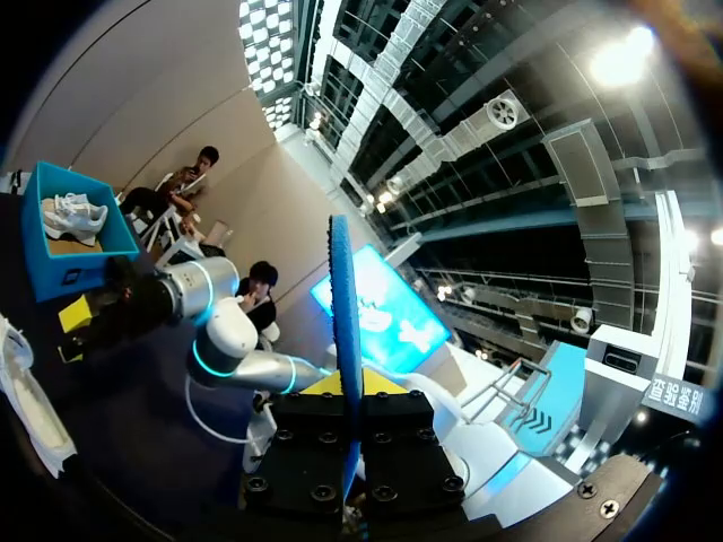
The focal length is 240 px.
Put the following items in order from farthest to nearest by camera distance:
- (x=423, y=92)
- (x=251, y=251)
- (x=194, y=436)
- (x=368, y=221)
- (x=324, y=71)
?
(x=368, y=221)
(x=324, y=71)
(x=423, y=92)
(x=251, y=251)
(x=194, y=436)

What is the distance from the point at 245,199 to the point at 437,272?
250.52 inches

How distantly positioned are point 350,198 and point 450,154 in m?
4.37

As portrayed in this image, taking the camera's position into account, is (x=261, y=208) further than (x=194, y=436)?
Yes

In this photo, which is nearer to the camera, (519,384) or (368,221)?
(519,384)

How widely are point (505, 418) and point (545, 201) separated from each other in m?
3.71

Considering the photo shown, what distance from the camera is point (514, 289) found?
16.935ft

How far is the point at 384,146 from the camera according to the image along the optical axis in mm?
5569

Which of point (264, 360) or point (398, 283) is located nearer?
point (264, 360)

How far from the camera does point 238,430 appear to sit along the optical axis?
1.920 feet

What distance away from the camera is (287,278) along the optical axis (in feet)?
6.82

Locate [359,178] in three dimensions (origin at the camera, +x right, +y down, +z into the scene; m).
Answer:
(0.016, -3.074, 7.114)

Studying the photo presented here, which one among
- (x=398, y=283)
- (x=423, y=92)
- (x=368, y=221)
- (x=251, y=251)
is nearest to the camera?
(x=398, y=283)

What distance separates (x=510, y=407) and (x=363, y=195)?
672.7cm

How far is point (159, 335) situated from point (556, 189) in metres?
4.92

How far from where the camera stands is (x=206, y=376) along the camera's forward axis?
1.060ft

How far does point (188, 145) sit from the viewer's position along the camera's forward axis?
1566mm

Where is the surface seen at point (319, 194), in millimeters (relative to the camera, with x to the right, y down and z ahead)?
(-391, -797, 2218)

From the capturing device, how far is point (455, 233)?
17.508 ft

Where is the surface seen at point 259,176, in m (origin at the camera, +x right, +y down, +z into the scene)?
(-1.008, -1.007, 2.117)

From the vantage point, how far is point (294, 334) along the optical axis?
6.653 ft

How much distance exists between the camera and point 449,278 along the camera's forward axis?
23.103 feet

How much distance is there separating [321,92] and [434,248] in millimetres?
5742
